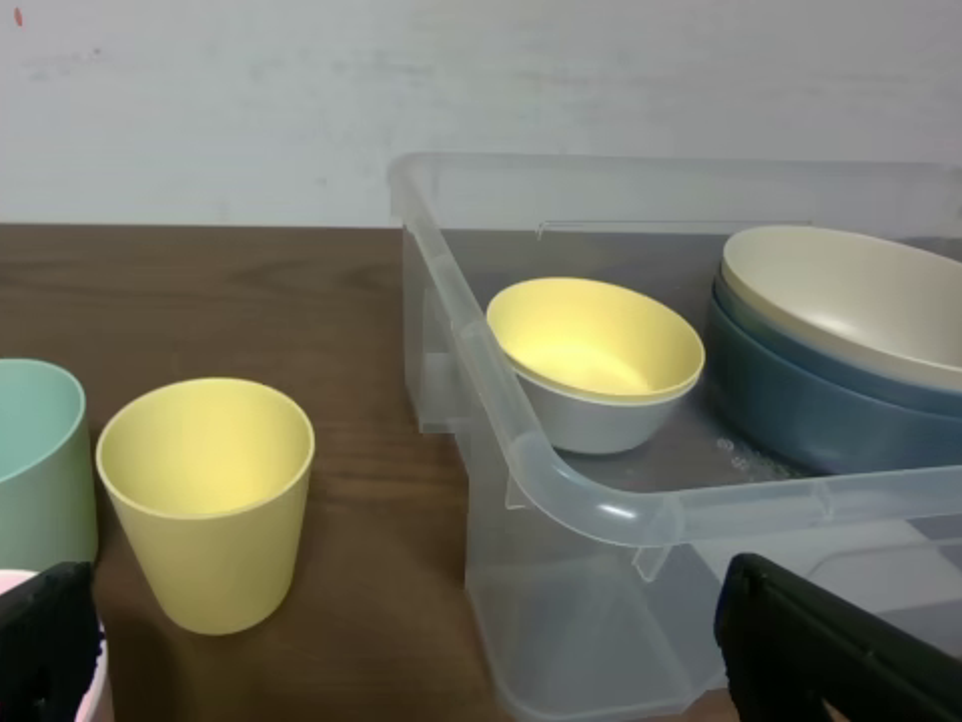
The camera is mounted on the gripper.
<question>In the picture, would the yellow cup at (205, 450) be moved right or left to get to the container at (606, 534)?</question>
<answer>right</answer>
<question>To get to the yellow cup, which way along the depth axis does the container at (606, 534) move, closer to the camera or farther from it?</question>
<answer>farther</answer>
